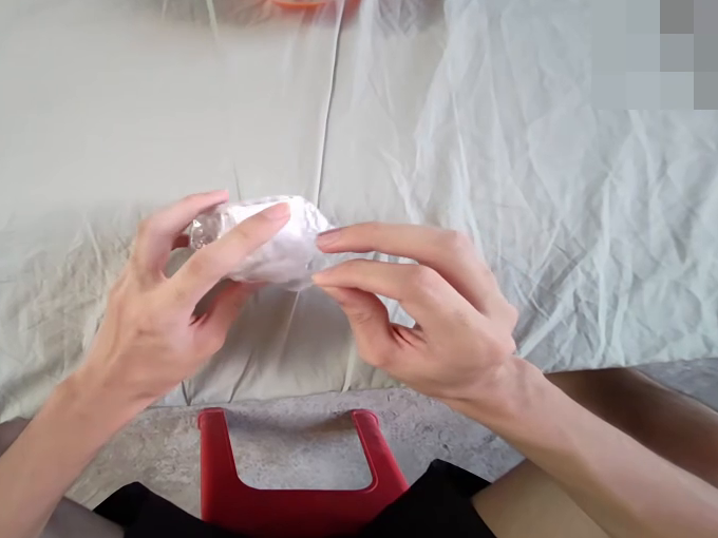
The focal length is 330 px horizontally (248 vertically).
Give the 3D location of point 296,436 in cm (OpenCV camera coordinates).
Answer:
(-13.3, 47.9, 72.9)

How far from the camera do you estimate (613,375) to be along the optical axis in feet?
1.519

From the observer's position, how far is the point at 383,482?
56.5 centimetres

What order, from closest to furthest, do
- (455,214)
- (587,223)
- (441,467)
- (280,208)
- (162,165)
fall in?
(280,208), (162,165), (455,214), (587,223), (441,467)

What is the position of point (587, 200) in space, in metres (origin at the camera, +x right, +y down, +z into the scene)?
(0.149, -0.064, 0.301)

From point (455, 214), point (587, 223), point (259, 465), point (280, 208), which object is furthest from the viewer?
point (259, 465)

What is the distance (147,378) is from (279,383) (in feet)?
0.320

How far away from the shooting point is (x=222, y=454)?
20.80 inches

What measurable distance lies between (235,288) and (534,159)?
0.242 m

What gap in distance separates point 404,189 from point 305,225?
104mm

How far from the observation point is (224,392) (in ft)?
0.712

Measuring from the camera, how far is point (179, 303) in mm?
129

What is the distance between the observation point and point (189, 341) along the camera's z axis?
161 mm

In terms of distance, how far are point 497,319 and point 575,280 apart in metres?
0.169

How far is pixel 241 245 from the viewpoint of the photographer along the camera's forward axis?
131mm

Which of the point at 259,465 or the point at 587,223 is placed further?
the point at 259,465

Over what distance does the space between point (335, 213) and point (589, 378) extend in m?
0.382

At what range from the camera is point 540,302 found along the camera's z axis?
11.41 inches

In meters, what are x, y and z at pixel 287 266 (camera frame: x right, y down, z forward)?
(-0.036, -0.002, 0.172)

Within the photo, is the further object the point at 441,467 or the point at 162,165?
the point at 441,467

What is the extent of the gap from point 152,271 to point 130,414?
111 millimetres

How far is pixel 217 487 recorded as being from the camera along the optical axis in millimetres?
468

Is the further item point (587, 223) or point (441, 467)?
point (441, 467)
